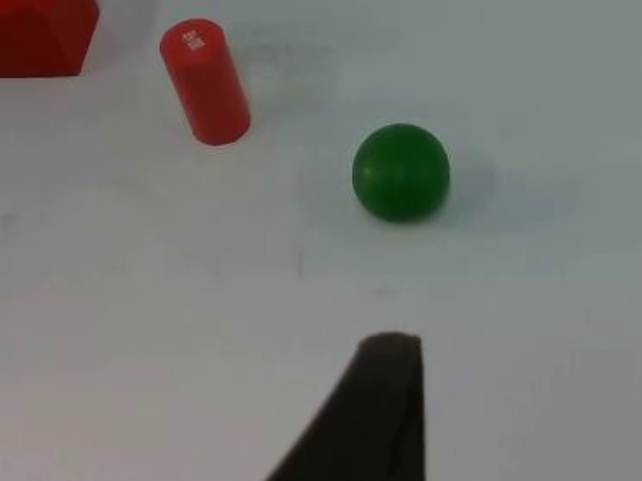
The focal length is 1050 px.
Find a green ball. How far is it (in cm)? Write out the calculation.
Pixel: (399, 172)
Opposite edges: (401, 124), (401, 223)
Span in the image = 223 − 124 = 99 px
Physical span ≈ 4.4 cm
Distance from the camera = focal length × physical span ÷ span in the image = 1050 × 4.4 ÷ 99 = 46.7 cm
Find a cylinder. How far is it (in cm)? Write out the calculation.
Pixel: (205, 79)
Opposite edges: (177, 94), (239, 69)
Span in the image = √((239 − 177)² + (94 − 69)²) = 67 px
Physical span ≈ 2.9 cm
Distance from the camera = focal length × physical span ÷ span in the image = 1050 × 2.9 ÷ 67 = 45.4 cm
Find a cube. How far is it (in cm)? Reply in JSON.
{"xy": [25, 11], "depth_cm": 50.9}
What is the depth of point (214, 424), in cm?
41.8
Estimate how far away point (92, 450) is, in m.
0.413
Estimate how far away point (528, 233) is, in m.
0.470
